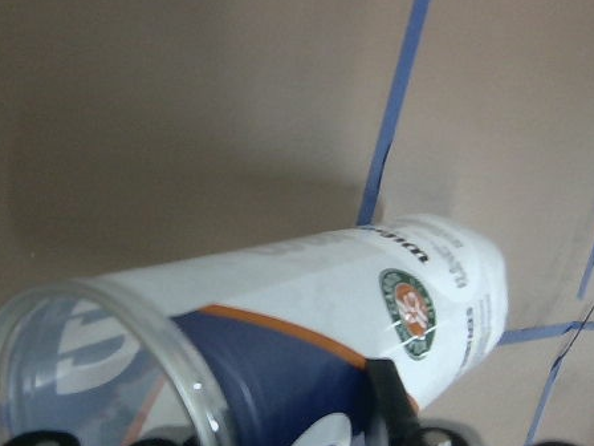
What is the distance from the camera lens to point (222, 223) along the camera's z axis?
0.796 feet

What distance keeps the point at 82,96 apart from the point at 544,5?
243 mm

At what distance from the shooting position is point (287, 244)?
0.17 metres

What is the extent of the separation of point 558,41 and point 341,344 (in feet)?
0.88

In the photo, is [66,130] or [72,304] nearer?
[72,304]

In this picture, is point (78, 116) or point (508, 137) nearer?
point (78, 116)

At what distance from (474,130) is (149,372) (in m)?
0.22

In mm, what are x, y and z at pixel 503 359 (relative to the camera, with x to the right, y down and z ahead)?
(138, 91, 417)

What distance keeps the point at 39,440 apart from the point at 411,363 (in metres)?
0.10

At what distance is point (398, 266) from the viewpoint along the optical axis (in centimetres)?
18.6

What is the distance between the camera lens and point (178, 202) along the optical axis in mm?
228

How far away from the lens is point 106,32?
7.62 inches

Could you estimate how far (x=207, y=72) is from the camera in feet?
0.72

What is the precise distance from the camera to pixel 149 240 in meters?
0.23

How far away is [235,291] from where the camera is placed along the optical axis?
13.7 cm

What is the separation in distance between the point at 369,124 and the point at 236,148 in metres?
0.07

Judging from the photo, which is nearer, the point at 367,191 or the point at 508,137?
the point at 367,191

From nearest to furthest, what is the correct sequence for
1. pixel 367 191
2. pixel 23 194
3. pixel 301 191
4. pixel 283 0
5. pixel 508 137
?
pixel 23 194 → pixel 283 0 → pixel 301 191 → pixel 367 191 → pixel 508 137

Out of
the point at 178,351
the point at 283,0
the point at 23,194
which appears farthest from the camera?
the point at 283,0

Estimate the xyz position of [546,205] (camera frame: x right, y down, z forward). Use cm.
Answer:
(15.4, -1.1, 38.8)

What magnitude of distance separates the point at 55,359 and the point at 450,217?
0.758 feet

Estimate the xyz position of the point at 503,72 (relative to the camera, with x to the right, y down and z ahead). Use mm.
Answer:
(105, -76, 321)

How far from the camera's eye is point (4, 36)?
0.18 metres
